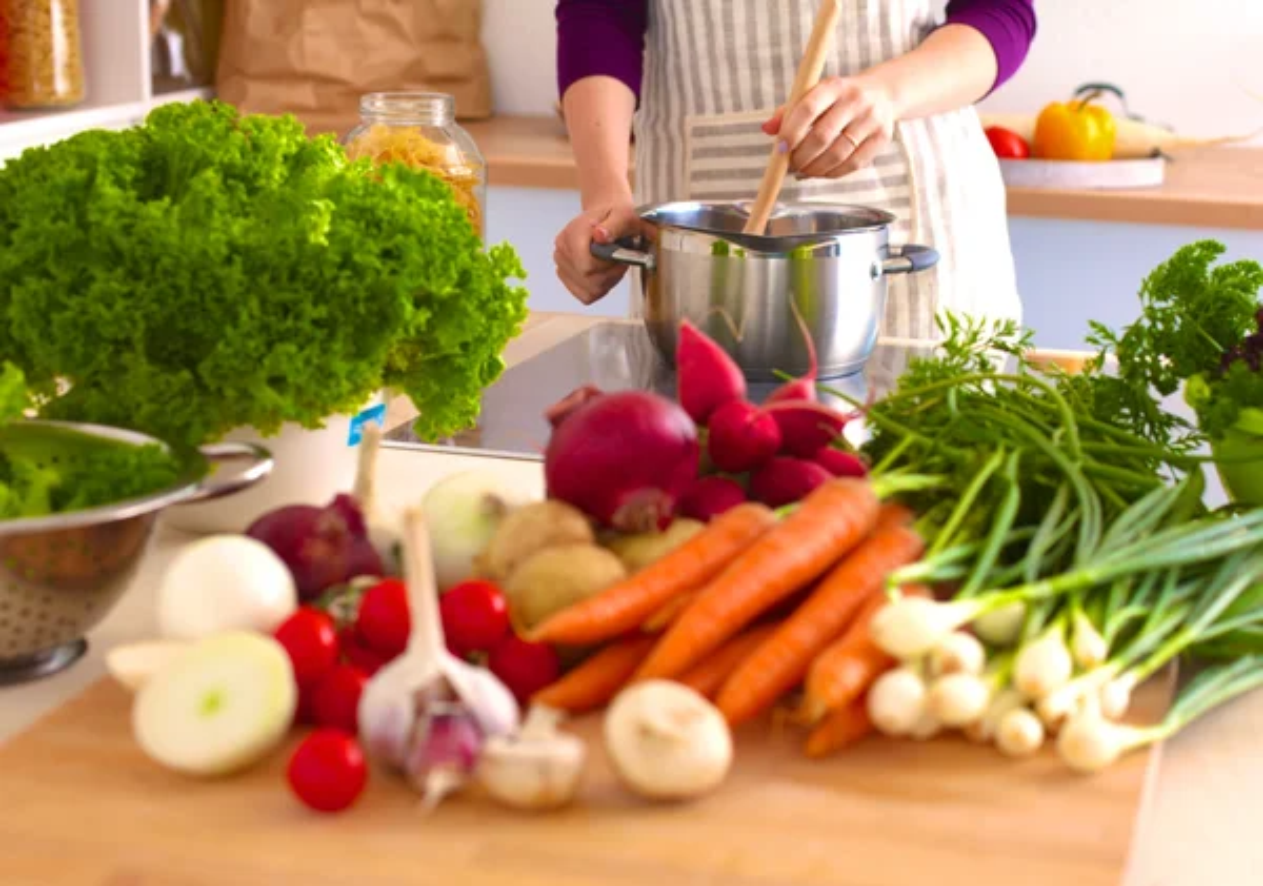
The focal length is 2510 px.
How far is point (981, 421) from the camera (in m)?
1.564
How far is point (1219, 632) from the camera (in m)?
1.415
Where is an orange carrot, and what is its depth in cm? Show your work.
Location: (657, 581)
Opposite edges: (535, 640), (773, 514)
Span in pixels = √((773 - 535)² + (640 - 514)²) = 269 px
Real span ≈ 14.8 cm
Distance from the camera = focal length · real span / span in pixels = 2510 · 14.8 / 269 = 138.1 cm
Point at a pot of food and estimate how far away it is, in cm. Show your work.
Location: (769, 283)
Opposite edges: (592, 249), (933, 266)
Span in pixels = √((933 - 592)² + (266 - 249)²) = 341 px
Real span ≈ 26.2 cm
Distance from the camera = focal length · real span / span in pixels = 2510 · 26.2 / 341 = 192.9 cm
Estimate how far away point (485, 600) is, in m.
1.353
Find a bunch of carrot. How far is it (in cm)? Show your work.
Location: (752, 613)
Opposite edges: (537, 697), (920, 554)
Span in pixels = √((920 - 537)² + (697 - 554)²) = 409 px
Real span ≈ 22.4 cm
Distance from the camera = focal length · real span / span in pixels = 2510 · 22.4 / 409 = 137.5 cm
